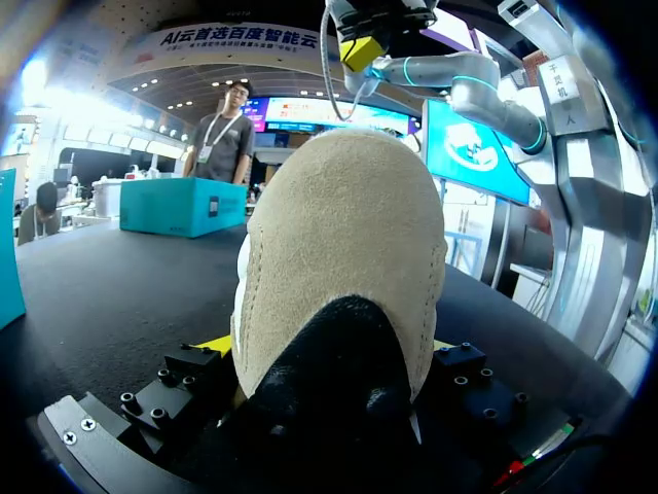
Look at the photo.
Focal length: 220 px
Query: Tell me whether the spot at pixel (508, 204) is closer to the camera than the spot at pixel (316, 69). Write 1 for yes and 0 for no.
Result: 1
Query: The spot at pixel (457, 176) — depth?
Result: 1.32 metres
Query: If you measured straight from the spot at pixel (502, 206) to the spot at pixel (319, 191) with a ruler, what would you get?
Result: 2.14 metres
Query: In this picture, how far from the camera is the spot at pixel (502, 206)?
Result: 1.46 metres
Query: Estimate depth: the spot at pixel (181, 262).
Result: 0.27 metres
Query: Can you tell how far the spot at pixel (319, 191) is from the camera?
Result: 0.06 metres
